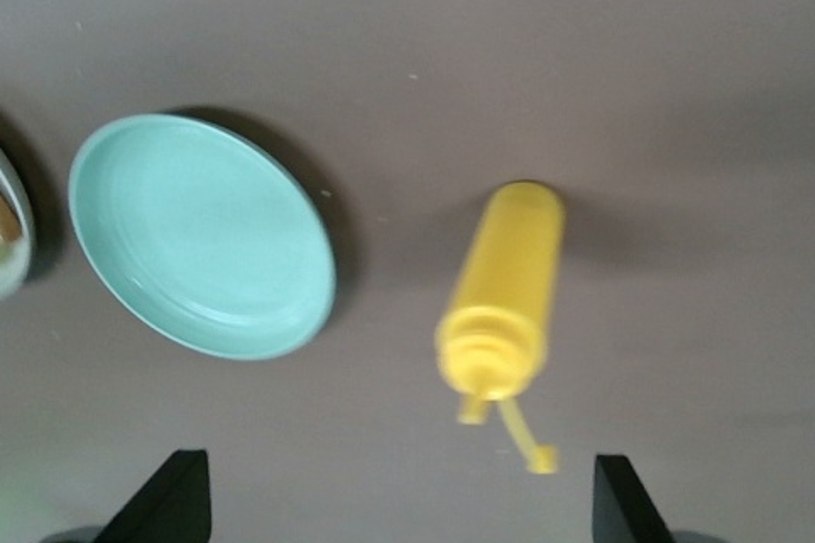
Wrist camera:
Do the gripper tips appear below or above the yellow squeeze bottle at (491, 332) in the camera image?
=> below
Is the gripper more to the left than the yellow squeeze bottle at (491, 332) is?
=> yes
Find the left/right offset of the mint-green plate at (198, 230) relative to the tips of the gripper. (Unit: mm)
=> left by 173 mm
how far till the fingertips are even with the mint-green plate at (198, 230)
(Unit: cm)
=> around 32.5 cm
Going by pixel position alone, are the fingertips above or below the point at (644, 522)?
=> above
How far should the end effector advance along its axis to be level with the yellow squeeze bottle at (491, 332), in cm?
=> around 12.7 cm
